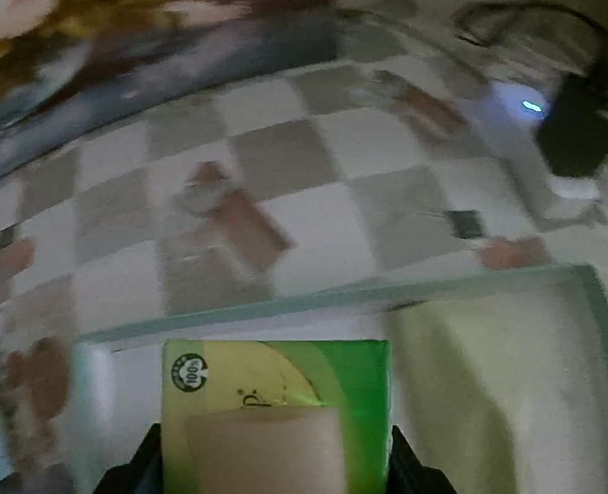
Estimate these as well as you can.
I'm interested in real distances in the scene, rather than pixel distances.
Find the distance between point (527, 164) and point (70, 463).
Roughly 361 mm in a straight line.

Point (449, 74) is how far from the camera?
313 mm or so.

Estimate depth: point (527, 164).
243 mm, roughly.

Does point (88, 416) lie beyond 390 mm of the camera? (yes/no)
no

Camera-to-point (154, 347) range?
194 mm from the camera.

